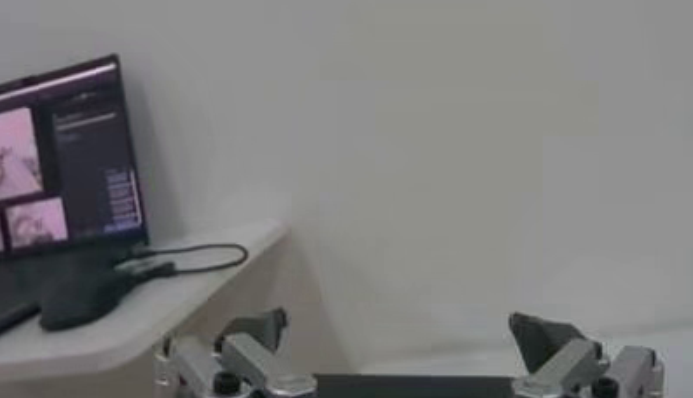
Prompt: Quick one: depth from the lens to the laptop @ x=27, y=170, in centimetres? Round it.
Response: 82

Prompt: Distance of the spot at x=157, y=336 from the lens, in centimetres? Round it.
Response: 48

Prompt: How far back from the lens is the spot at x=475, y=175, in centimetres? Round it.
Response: 68

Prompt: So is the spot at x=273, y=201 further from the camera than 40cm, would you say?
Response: Yes

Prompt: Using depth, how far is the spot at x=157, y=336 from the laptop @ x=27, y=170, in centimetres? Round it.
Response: 47

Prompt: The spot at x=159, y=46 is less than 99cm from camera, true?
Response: Yes

